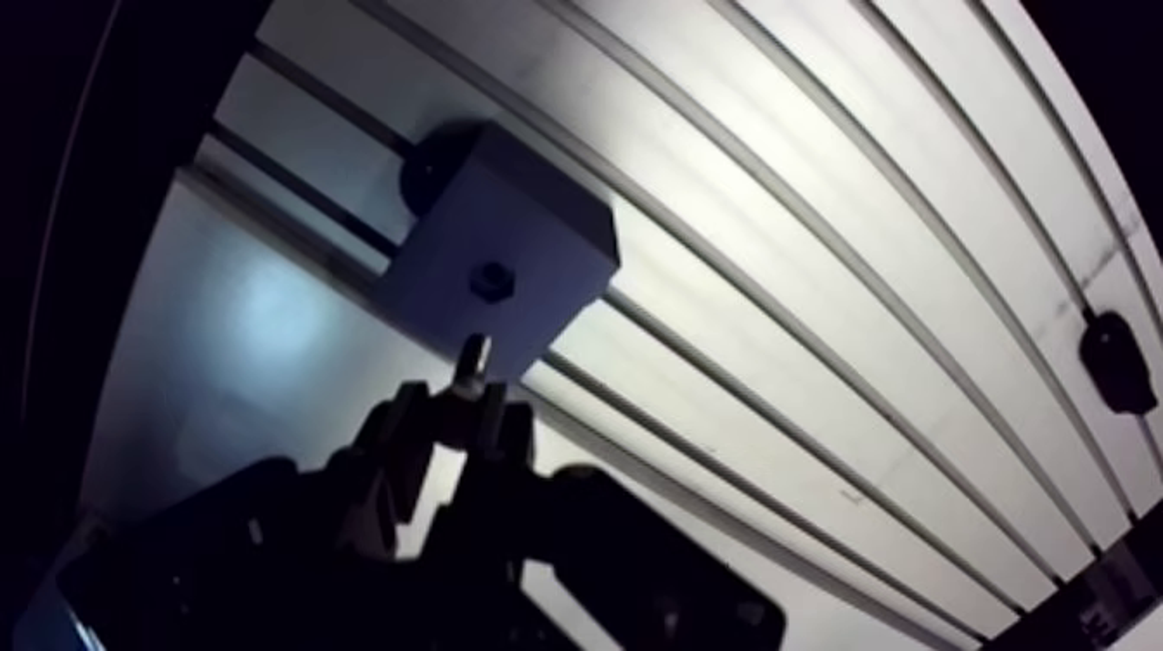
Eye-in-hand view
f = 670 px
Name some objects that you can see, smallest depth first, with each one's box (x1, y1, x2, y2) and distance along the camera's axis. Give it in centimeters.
1. gray box: [376, 125, 620, 381], 26.0 cm
2. black plastic part: [400, 121, 485, 218], 30.1 cm
3. black plastic part: [1080, 312, 1158, 416], 34.9 cm

